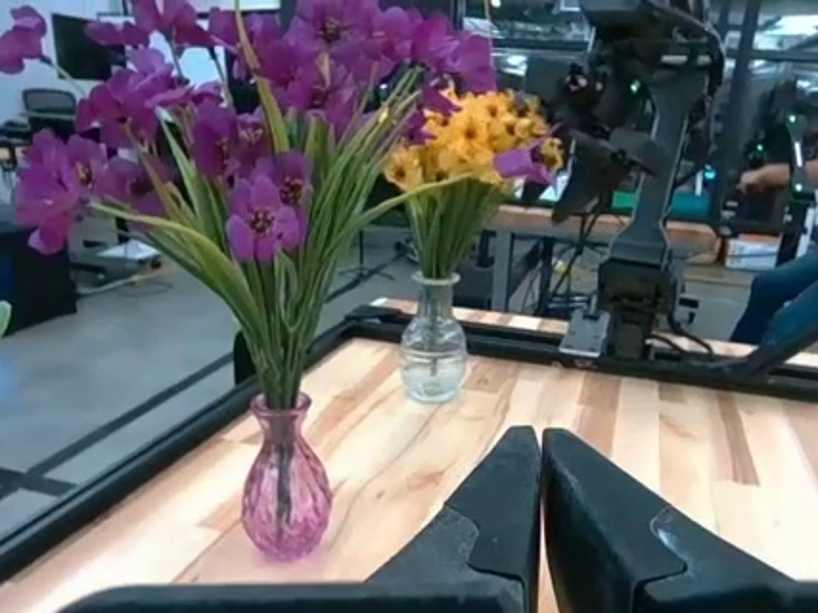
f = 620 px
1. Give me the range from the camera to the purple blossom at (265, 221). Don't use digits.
twenty-four centimetres
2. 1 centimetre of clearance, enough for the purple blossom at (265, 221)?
no
